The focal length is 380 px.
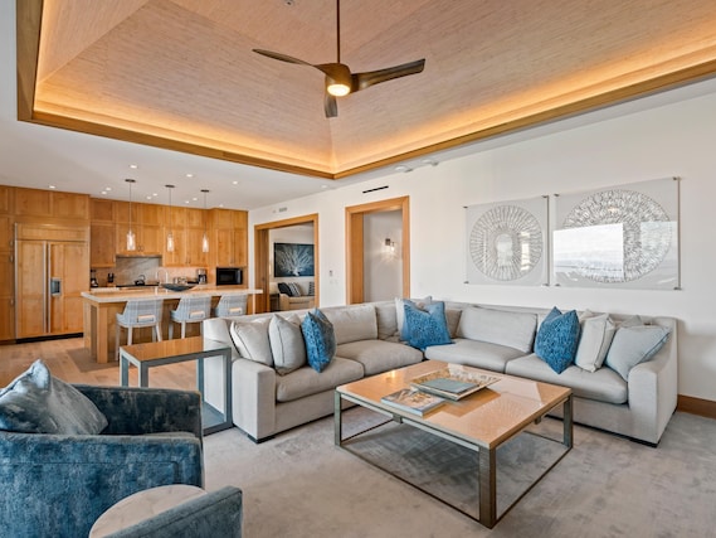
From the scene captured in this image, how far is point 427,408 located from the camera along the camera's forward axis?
7.37ft

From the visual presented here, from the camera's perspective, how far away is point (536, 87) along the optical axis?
3585 mm

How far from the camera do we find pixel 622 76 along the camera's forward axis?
3.23 m

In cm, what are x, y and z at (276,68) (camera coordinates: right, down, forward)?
(-82, -200, 382)

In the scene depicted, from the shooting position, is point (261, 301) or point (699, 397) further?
point (261, 301)

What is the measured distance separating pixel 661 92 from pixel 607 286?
172 centimetres

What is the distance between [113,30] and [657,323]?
5.16 m

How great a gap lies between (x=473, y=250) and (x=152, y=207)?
700 centimetres

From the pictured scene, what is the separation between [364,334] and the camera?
421 centimetres

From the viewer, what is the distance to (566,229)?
395 cm

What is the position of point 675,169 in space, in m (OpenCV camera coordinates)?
(2.78, -0.87, 3.33)

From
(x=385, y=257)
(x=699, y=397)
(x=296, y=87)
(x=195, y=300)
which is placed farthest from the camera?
(x=385, y=257)

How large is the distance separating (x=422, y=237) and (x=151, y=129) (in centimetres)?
352

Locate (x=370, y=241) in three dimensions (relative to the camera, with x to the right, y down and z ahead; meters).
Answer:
(0.23, -0.49, 6.78)

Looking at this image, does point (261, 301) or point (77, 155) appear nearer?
point (77, 155)

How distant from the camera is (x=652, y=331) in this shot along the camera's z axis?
2906 mm

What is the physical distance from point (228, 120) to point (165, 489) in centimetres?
398

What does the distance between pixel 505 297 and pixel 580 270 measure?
877 mm

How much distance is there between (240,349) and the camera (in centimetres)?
316

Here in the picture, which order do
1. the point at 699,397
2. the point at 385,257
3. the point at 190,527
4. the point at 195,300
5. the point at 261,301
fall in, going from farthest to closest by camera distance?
the point at 261,301 > the point at 385,257 > the point at 195,300 > the point at 699,397 > the point at 190,527

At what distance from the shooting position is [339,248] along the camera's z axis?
6.53 m

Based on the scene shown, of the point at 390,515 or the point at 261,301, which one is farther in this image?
the point at 261,301

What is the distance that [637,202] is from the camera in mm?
3514
